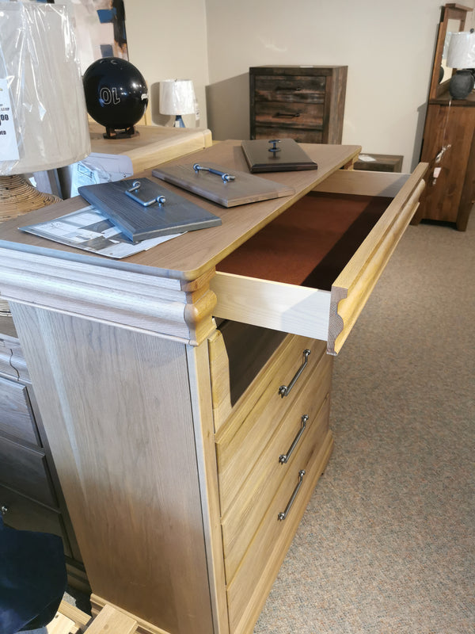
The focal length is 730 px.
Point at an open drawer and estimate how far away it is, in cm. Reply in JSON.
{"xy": [320, 257], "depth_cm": 209.1}
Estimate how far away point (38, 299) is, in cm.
182.1
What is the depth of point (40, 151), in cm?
193.0
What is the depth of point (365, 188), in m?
2.58
